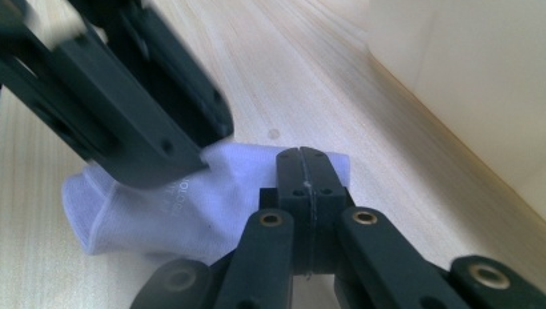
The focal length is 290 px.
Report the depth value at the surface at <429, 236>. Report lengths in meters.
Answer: 0.108 m
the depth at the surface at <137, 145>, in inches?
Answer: 2.6 in
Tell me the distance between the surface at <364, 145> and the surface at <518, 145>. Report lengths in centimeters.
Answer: 5.5 cm
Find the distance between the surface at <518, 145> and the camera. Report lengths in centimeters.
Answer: 9.7 cm
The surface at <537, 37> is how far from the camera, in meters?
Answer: 0.076 m
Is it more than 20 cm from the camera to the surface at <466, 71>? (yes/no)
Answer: no
